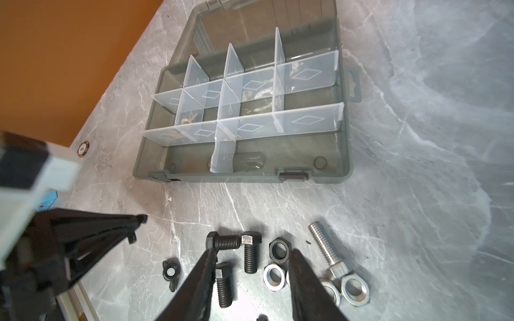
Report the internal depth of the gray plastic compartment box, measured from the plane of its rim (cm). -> 4.6
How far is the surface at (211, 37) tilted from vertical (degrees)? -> 89
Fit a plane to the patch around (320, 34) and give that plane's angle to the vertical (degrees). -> 6
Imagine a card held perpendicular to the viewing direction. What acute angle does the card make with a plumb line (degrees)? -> 63
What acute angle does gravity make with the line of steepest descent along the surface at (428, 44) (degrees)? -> 90
